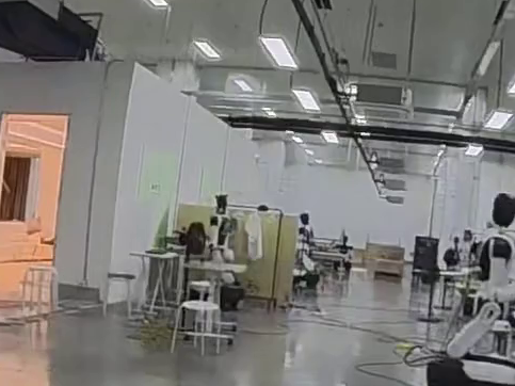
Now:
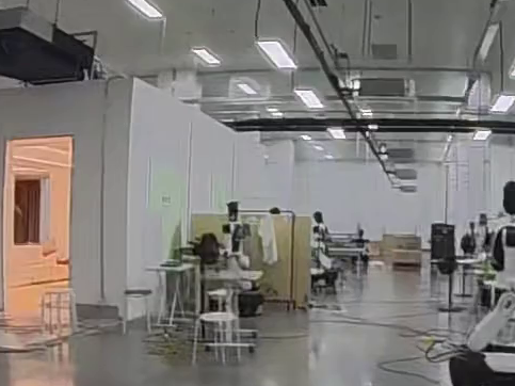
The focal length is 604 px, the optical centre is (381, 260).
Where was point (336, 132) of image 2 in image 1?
[329, 136]
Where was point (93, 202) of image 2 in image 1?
[83, 183]
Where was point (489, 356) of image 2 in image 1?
[468, 364]
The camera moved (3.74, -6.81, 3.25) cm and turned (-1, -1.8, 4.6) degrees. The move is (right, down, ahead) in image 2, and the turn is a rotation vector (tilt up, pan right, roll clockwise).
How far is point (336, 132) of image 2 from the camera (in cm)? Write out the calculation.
In image 1: (329, 136)
Lens distortion: small
Corrected for the turn = (329, 136) rotated by (1, 1.8, -4.6) degrees = (338, 129)
Shift in y = 129 - 132 = -3 px, too small to triangulate
Estimated depth ≈ 756.3 cm
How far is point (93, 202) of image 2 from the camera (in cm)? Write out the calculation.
In image 1: (83, 183)
Lens distortion: too large to triangulate
Estimated depth ≈ 659.7 cm
